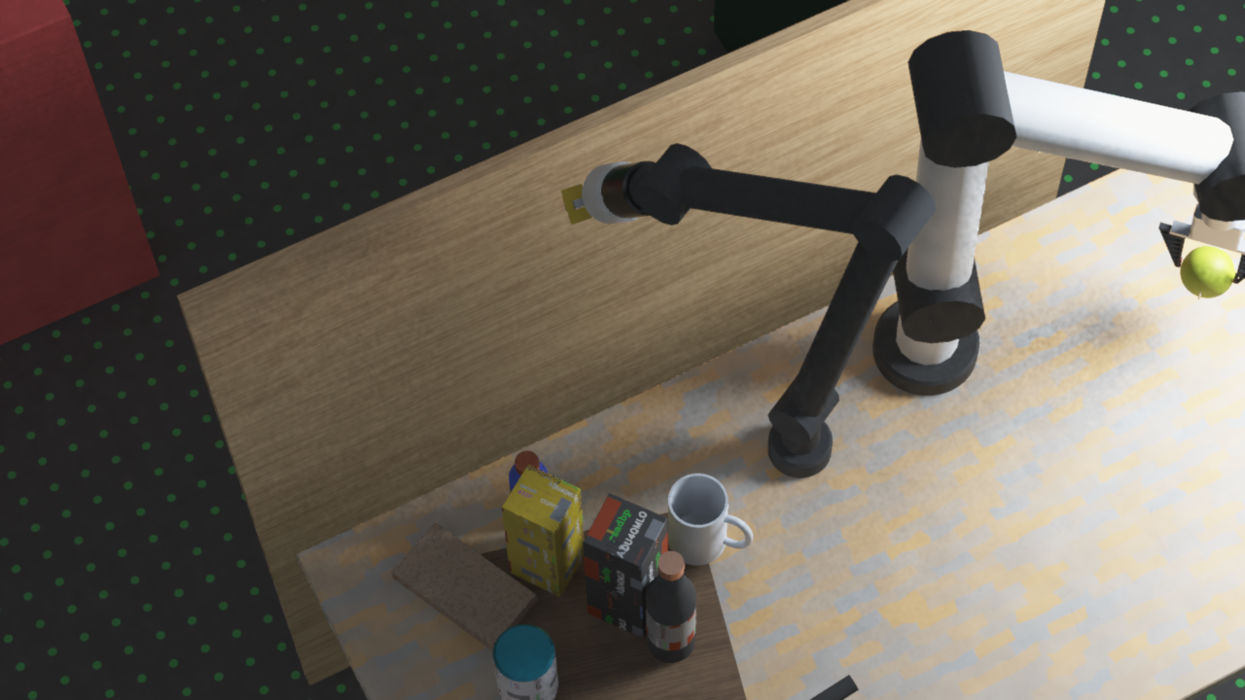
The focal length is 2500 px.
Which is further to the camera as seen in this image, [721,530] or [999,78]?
[721,530]

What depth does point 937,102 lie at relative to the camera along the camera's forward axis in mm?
2732

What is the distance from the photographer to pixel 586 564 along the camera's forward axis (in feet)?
9.749

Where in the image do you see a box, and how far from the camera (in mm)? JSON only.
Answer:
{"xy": [463, 585], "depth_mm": 3103}

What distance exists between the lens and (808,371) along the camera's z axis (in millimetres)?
2975

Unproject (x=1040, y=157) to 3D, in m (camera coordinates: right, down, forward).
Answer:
(0.631, -0.292, 3.773)

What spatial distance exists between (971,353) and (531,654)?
720 mm

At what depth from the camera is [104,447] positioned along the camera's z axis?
4256 mm

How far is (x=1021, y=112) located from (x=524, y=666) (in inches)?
34.15

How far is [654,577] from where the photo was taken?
9.845ft

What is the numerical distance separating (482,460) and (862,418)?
692 millimetres

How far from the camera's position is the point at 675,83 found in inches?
123.31

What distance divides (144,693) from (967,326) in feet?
5.322

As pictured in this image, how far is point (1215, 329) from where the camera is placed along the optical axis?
3291 millimetres

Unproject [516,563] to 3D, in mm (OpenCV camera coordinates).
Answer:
(-131, 264, 3094)

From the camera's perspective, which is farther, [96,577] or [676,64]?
[676,64]

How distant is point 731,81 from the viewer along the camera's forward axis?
3170 mm
